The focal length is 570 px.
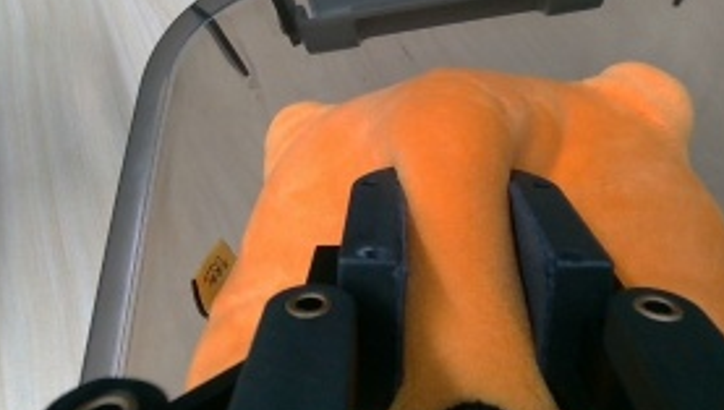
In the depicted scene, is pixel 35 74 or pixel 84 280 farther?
pixel 35 74

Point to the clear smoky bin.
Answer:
(155, 121)

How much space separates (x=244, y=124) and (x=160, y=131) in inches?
1.51

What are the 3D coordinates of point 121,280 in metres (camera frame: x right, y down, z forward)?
(-0.051, 0.016, 0.124)

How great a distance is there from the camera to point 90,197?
0.301 metres

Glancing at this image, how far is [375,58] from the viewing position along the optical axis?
0.584ft

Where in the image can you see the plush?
(469, 184)

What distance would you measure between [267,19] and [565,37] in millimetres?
92

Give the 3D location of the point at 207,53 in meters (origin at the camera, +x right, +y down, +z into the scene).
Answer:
(-0.042, -0.042, 0.157)

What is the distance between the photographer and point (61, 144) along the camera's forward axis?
0.320 metres

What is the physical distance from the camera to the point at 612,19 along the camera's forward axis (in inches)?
6.44

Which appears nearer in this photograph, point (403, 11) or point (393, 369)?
point (393, 369)

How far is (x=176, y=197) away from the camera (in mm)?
143

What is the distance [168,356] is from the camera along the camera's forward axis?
0.405 ft

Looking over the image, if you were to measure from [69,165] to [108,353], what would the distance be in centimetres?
22.9

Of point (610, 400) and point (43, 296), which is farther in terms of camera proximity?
point (43, 296)

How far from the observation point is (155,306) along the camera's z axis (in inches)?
5.03

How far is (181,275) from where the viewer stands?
0.138 metres

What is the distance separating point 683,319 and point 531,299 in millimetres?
20
